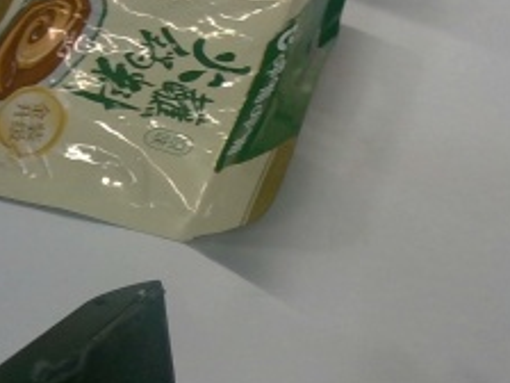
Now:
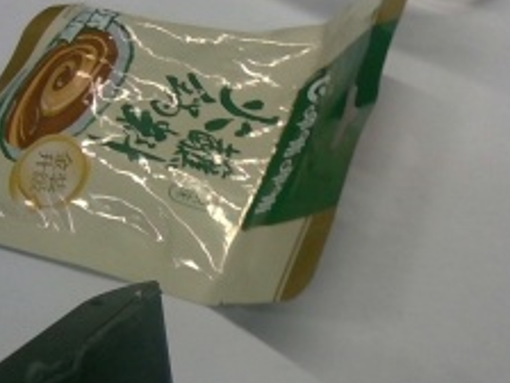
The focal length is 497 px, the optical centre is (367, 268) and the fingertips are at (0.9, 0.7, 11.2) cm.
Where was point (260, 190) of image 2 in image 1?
[232, 135]
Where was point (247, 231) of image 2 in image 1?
[219, 172]
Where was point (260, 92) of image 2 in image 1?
[232, 44]
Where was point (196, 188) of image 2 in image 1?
[171, 134]
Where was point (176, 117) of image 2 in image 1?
[150, 69]
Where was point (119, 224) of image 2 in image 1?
[97, 169]
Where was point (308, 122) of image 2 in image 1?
[277, 69]
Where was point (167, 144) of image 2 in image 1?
[142, 94]
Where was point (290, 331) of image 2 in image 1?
[260, 263]
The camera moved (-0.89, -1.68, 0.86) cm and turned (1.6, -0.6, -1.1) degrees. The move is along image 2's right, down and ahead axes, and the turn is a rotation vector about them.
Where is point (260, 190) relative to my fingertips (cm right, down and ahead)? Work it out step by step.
Match in image 1: (232, 135)
Lens distortion: small
Without the rotation = (232, 135) rotated by (-1.6, 0.6, 1.1) degrees = (241, 148)
Disparity in y = 148 − 190 = -42 px
Pixels from centre = 148 − 268 = -120 px
Depth = (focal length × move down − pixels from centre × move ahead) / disparity = (497 × (-1.68) − (-120) × 0.86) / (-42) = (-834.96 − (-103.2)) / (-42) = -731.76 / (-42) = 17.4 cm
Right of the camera = (x − centre x) × depth / focal length = (260 − 367) × 17.4 / 497 = -3.7 cm
Down from the camera = (y − centre y) × depth / focal length = (190 − 268) × 17.4 / 497 = -2.7 cm
From the fingertips = (right, down, depth) − fingertips = (-3.7, -2.7, 17.4) − (0.9, 0.7, 11.2) = (-4.6, -3.4, 6.2) cm
If I closed now, would that point be between the fingertips? no
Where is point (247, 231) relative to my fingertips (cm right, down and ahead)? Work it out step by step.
Match in image 1: (219, 172)
Lens distortion: small
Without the rotation = (219, 172) rotated by (-1.6, 0.6, 1.1) degrees = (227, 184)
Disparity in y = 184 − 231 = -47 px
Pixels from centre = 184 − 268 = -84 px
Depth = (focal length × move down − pixels from centre × move ahead) / disparity = (497 × (-1.68) − (-84) × 0.86) / (-47) = (-834.96 − (-72.24)) / (-47) = -762.72 / (-47) = 16.2 cm
Right of the camera = (x − centre x) × depth / focal length = (247 − 367) × 16.2 / 497 = -3.9 cm
Down from the camera = (y − centre y) × depth / focal length = (231 − 268) × 16.2 / 497 = -1.2 cm
From the fingertips = (right, down, depth) − fingertips = (-3.9, -1.2, 16.2) − (0.9, 0.7, 11.2) = (-4.8, -1.9, 5.0) cm
If I closed now, would that point be between the fingertips? no
